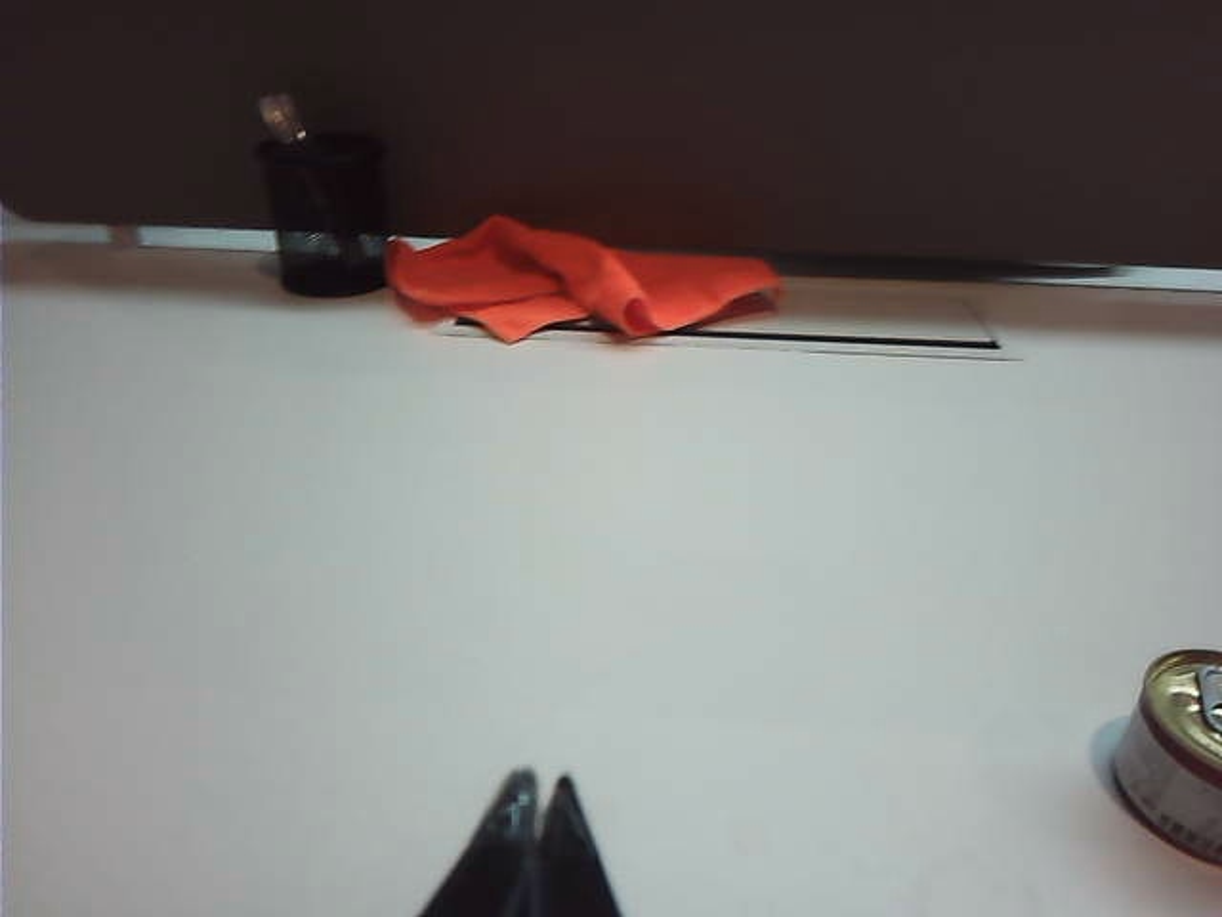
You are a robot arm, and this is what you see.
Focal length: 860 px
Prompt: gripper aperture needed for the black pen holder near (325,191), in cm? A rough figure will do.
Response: The black pen holder near (325,191) is roughly 8 cm across.

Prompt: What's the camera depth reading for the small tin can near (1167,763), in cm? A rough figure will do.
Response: The camera is separated from the small tin can near (1167,763) by 26 cm.

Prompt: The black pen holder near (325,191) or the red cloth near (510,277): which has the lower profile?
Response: The one that's less tall is the red cloth.

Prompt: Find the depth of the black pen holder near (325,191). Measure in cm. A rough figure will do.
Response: Seen from the camera, the black pen holder near (325,191) lies at a depth of 63 cm.

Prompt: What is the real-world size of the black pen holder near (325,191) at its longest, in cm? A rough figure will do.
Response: Measured along its longest side, the black pen holder near (325,191) is about 12 cm.

